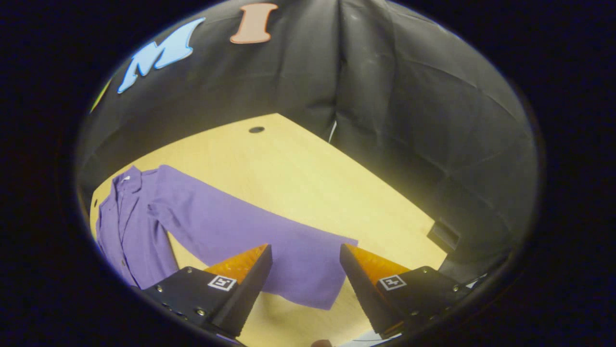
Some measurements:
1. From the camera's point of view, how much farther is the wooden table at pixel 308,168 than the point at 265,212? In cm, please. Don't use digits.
nine centimetres
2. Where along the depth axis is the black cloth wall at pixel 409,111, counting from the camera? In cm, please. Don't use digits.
thirty-seven centimetres
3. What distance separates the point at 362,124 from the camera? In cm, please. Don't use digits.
fifty-four centimetres
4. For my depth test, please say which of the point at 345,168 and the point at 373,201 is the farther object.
the point at 345,168
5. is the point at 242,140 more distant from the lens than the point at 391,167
nope
